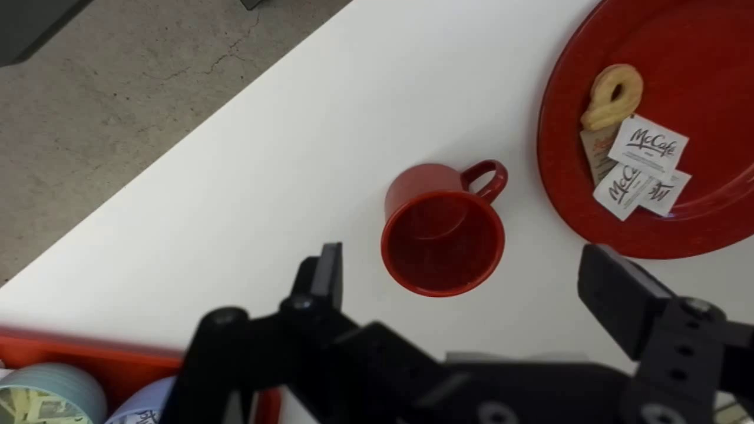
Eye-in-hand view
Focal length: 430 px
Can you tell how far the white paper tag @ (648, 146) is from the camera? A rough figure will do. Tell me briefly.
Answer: The distance from the camera to the white paper tag @ (648, 146) is 35 cm.
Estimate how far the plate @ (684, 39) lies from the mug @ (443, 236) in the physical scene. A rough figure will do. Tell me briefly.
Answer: Taking depth into account, the mug @ (443, 236) and the plate @ (684, 39) are 24 cm apart.
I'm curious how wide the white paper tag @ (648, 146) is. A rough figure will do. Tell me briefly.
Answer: Edge to edge, the white paper tag @ (648, 146) spans 4 cm.
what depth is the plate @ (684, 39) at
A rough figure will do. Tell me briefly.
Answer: The distance from the camera to the plate @ (684, 39) is 33 cm.
